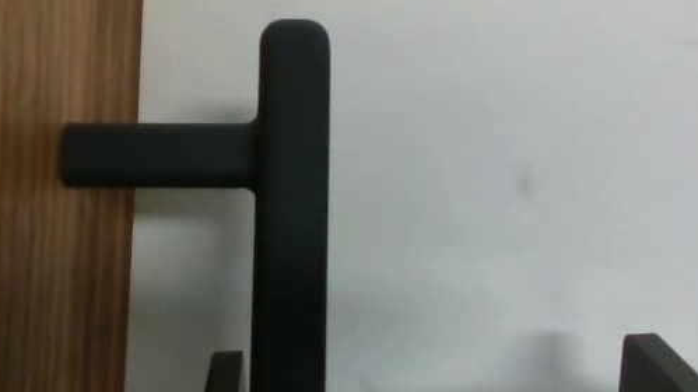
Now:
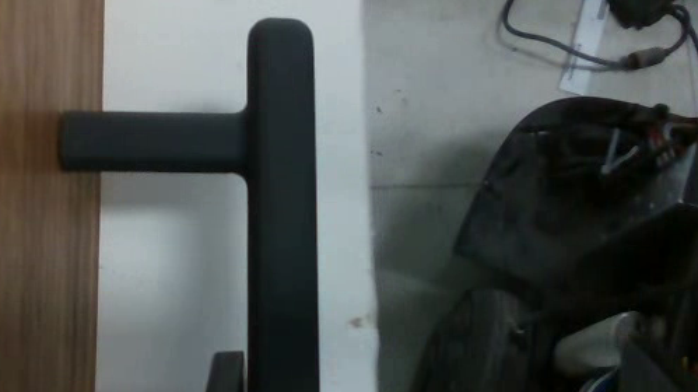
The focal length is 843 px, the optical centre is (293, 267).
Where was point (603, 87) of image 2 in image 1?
out of view
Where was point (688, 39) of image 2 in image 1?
out of view
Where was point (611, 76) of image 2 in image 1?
out of view
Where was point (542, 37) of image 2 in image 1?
out of view
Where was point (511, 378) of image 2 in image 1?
out of view
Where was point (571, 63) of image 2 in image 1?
out of view
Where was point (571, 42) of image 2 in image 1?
out of view
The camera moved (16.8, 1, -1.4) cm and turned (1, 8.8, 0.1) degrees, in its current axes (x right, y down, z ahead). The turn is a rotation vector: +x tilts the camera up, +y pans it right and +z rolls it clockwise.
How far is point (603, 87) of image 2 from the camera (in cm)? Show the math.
Match in image 1: out of view, so can't triangulate
Depth by eye ≈ 106.4 cm
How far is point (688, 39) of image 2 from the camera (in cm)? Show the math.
Match in image 1: out of view, so can't triangulate
Depth by eye ≈ 107.6 cm
